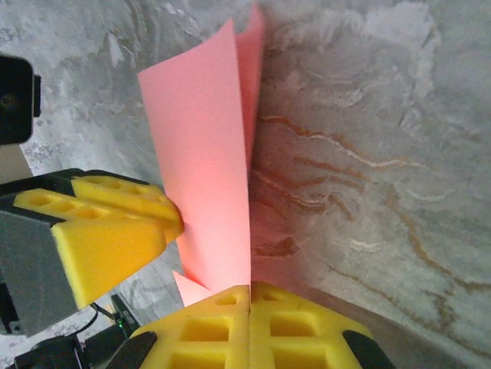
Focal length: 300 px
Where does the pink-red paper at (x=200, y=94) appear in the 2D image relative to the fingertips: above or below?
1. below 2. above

2

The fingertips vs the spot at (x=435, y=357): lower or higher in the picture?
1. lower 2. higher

2

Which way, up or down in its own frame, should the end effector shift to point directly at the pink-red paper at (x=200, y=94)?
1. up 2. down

1

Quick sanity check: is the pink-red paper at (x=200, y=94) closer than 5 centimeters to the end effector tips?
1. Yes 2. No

2

